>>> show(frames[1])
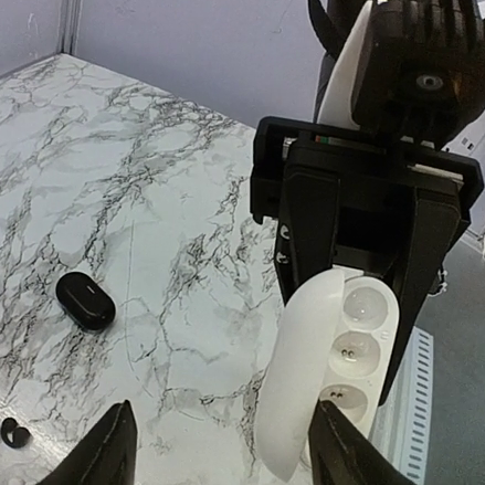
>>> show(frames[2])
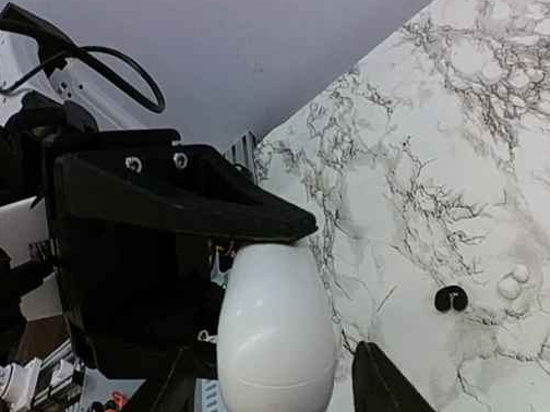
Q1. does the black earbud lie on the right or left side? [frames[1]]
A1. left

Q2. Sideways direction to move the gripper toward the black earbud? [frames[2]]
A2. right

